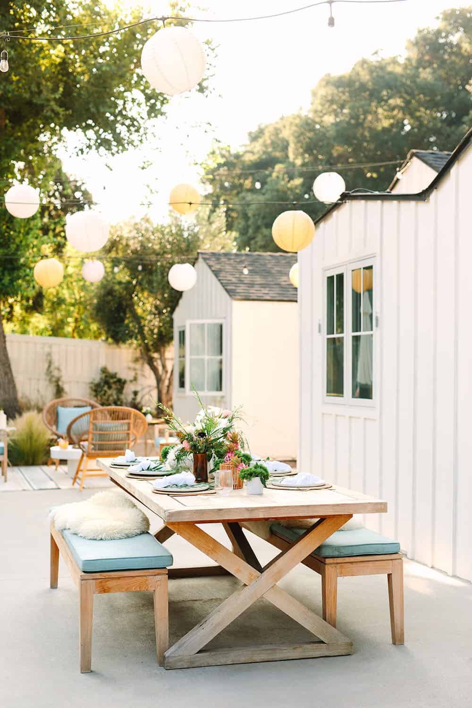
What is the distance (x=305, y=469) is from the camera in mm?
7789

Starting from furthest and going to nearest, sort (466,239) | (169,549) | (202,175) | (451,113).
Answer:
(451,113)
(202,175)
(169,549)
(466,239)

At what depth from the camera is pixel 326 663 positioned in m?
3.74

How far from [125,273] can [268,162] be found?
8.80m

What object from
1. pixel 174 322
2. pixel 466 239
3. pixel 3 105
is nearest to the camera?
pixel 466 239

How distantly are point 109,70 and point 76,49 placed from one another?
73 cm

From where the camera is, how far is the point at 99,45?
37.9 feet

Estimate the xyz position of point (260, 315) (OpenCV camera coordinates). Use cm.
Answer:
(37, -58, 1208)

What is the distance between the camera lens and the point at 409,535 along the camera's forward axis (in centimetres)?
584

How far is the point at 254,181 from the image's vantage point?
959 inches

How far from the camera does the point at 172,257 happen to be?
1603 centimetres

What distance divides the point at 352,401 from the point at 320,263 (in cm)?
147

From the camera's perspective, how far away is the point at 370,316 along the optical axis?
6.56m

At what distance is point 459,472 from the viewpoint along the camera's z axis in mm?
5250

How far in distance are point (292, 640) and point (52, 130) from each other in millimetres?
9641

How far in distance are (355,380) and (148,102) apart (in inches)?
278

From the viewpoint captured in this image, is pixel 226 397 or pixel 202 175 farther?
pixel 202 175

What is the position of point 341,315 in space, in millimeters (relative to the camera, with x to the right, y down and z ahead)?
(933, -346, 7094)

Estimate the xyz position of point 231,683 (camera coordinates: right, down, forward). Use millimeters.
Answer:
(-18, 1437, 3484)

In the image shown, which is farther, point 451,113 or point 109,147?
point 451,113

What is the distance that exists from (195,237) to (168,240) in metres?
0.63

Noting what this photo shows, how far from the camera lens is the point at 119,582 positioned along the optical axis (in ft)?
12.1
